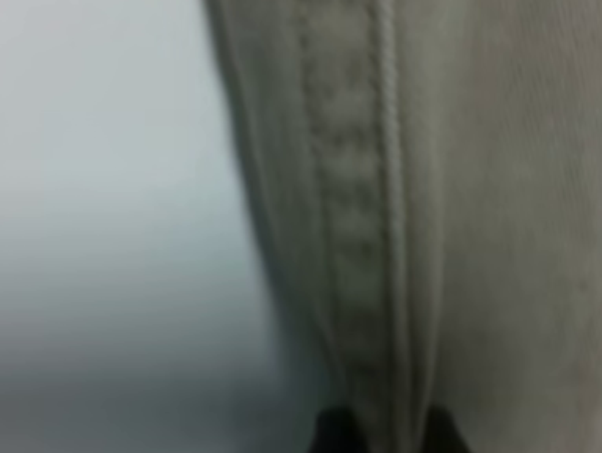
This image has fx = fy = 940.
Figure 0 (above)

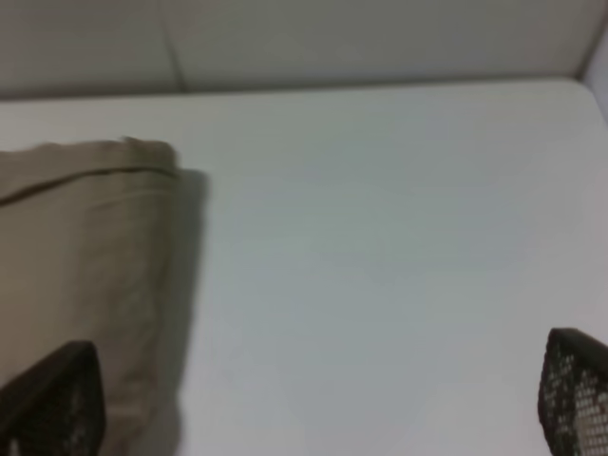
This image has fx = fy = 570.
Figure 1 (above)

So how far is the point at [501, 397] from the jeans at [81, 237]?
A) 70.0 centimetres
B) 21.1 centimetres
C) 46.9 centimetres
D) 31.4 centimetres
D) 31.4 centimetres

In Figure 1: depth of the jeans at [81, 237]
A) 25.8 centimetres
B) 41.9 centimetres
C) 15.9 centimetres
B) 41.9 centimetres

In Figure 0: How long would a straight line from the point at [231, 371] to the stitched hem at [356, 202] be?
2.7 centimetres

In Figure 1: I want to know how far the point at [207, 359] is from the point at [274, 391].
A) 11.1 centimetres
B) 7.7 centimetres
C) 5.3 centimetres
C) 5.3 centimetres

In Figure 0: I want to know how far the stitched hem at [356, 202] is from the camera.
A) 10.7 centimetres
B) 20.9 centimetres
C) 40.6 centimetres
A) 10.7 centimetres

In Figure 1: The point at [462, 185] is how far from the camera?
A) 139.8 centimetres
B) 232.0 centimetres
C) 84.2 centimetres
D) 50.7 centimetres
D) 50.7 centimetres

